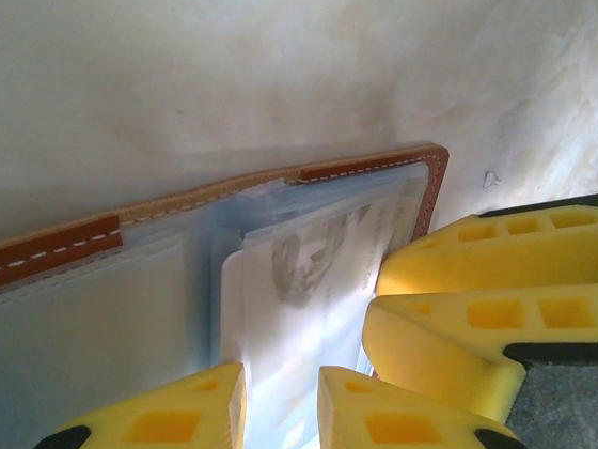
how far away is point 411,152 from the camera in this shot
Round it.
It's 12 cm away.

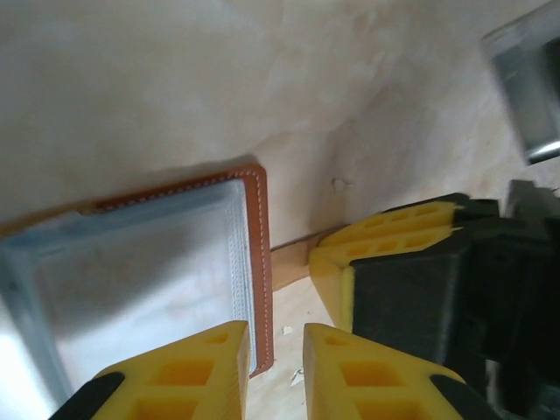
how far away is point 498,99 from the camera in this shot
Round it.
It's 23 cm away.

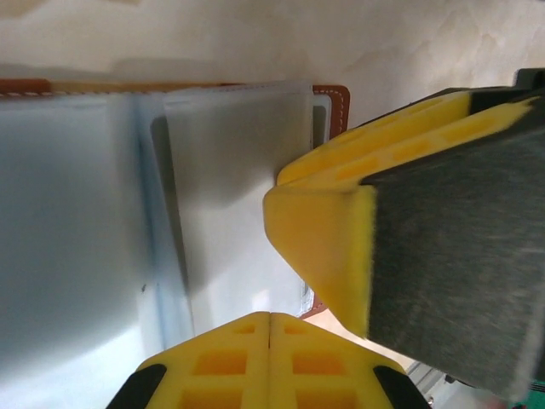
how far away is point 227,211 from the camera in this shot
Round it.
It's 11 cm away.

